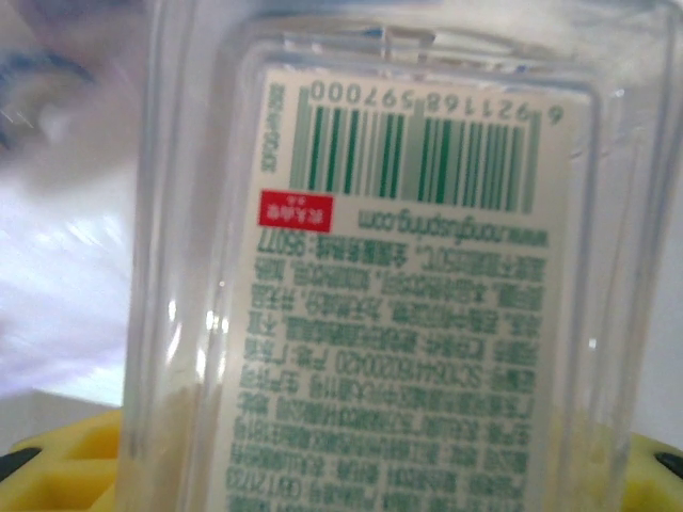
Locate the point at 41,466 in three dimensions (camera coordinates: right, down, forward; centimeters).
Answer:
(-4.2, 3.0, 5.9)

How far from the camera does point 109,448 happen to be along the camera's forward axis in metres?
0.065

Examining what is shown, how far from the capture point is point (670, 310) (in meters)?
0.335

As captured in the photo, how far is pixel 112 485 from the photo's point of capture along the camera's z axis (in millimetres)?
56

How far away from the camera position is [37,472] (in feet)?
0.188

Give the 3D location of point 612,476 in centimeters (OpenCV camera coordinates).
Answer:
(3.8, 3.1, 5.8)

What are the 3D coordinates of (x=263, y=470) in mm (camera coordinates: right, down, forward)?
(-9, 26, 50)

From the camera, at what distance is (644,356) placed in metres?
0.322

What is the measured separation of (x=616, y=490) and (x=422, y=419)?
0.028 metres

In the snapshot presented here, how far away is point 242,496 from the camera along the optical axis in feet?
0.163

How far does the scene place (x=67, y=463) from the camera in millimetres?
59

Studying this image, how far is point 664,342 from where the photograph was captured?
0.325m

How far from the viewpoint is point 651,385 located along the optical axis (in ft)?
1.023
